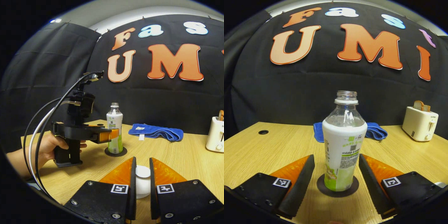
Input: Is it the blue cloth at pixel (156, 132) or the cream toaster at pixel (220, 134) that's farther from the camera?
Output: The blue cloth is farther.
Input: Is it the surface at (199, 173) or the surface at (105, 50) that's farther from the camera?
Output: The surface at (105, 50) is farther.
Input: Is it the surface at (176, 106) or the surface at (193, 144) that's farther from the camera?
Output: The surface at (176, 106) is farther.
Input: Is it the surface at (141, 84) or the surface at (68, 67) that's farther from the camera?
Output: The surface at (68, 67) is farther.
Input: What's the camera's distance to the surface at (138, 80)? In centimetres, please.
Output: Looks like 63.2 centimetres.
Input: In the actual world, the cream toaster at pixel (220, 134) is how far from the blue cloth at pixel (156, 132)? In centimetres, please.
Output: Best guess: 35.1 centimetres.
